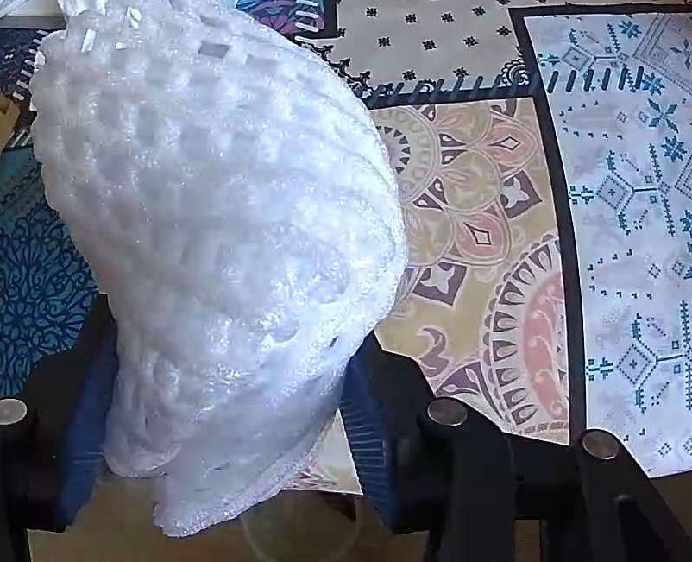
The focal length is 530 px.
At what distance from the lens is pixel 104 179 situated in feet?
0.314

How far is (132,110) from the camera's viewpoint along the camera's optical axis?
9.6 centimetres

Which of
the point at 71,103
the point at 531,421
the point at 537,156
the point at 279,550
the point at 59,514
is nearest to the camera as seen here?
the point at 59,514

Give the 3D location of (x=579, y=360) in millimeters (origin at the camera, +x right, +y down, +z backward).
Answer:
(93, 34, -196)

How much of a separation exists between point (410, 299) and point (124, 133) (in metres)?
0.142

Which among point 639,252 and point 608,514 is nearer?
point 608,514

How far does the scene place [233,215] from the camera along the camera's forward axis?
0.097 metres

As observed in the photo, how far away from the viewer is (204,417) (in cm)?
10.1

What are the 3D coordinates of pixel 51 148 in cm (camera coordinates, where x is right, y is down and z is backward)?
(-6.1, -2.6, -9.6)

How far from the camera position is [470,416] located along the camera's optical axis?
0.086 meters

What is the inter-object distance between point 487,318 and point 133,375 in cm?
14.5

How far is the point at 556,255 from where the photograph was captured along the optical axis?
0.209 meters

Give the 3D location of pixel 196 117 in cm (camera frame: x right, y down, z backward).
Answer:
(-3.0, -3.3, -10.0)

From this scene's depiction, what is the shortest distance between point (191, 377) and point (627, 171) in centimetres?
20.5

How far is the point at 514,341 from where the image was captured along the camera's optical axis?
0.202 m

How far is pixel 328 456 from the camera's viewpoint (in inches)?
7.96

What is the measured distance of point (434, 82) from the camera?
241 millimetres

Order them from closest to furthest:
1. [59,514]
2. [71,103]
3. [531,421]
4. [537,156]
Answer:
[59,514], [71,103], [531,421], [537,156]

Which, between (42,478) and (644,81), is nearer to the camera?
(42,478)

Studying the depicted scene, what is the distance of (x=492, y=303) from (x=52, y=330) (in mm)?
202

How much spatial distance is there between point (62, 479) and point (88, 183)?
0.059m

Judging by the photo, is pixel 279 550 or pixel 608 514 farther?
pixel 279 550
